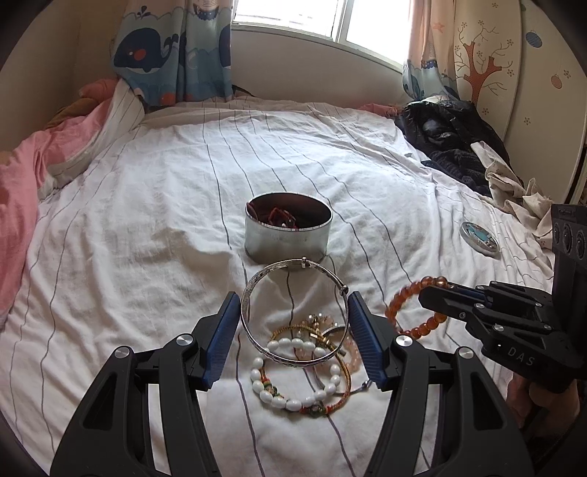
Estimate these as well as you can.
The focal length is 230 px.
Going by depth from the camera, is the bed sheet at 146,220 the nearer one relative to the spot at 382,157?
yes
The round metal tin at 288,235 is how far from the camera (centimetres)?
21.3
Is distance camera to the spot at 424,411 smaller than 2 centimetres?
no
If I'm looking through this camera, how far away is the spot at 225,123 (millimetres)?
655
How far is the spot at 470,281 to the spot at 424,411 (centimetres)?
28.6
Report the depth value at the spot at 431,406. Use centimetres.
11.0
